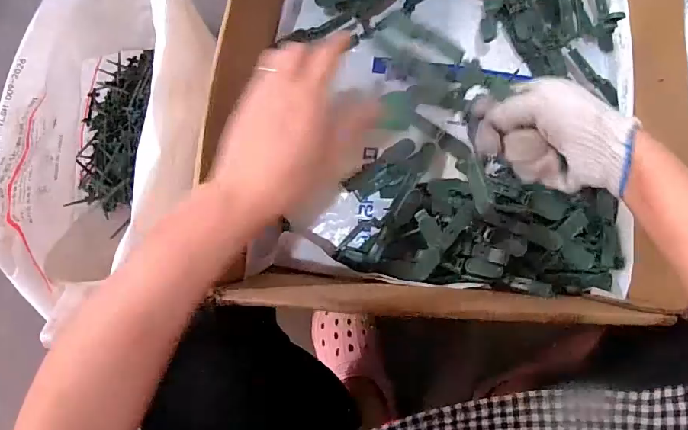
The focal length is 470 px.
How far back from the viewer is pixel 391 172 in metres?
0.571

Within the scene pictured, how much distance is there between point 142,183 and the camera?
421 mm

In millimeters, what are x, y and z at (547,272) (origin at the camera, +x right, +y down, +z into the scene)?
(226, 61, 486)

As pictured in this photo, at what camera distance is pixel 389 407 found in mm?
674

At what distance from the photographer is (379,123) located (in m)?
0.579

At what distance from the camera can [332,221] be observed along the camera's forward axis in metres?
0.573

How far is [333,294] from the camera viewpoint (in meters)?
0.405

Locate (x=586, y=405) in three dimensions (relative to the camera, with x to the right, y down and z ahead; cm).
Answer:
(20.1, 15.7, 33.1)

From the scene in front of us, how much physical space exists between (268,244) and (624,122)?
0.378 metres

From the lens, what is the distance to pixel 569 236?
1.598 ft

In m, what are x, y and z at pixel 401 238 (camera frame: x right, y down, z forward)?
(0.067, 0.028, 0.551)

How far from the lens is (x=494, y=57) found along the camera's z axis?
0.601 meters

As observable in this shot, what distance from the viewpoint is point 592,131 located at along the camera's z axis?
0.289 m
